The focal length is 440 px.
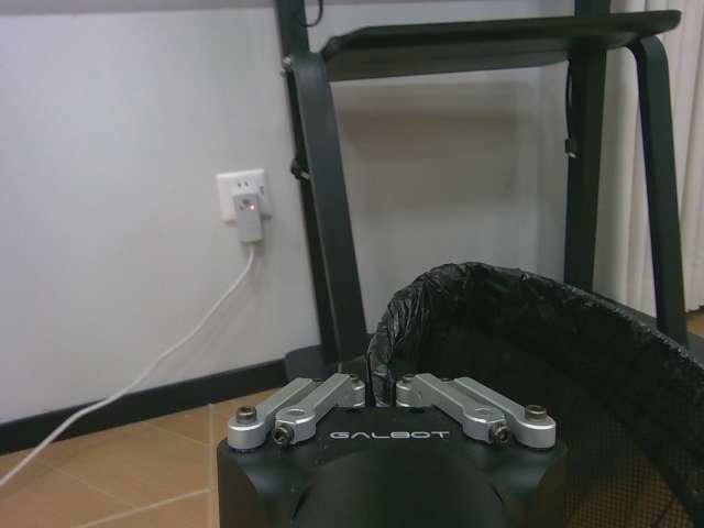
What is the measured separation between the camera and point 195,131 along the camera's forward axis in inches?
28.30

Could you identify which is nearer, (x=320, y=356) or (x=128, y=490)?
(x=128, y=490)

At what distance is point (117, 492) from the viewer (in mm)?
650

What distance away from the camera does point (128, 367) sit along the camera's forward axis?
79.3cm

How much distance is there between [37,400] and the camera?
0.765 meters

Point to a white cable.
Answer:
(239, 279)

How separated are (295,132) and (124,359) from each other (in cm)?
51.3

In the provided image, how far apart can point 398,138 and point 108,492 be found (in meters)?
0.765

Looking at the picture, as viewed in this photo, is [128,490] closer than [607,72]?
Yes

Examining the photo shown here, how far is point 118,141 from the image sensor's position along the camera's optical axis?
2.266ft

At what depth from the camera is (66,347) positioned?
0.753 m

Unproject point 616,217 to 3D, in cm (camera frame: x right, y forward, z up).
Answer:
(52.8, 85.7, 11.1)

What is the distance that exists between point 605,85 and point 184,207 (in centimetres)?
81.1

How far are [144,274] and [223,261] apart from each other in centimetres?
13.6

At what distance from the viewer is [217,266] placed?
2.587 feet

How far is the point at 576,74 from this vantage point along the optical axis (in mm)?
761

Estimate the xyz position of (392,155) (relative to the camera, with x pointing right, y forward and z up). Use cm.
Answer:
(7.6, 82.9, 22.4)

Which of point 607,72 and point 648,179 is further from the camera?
point 607,72
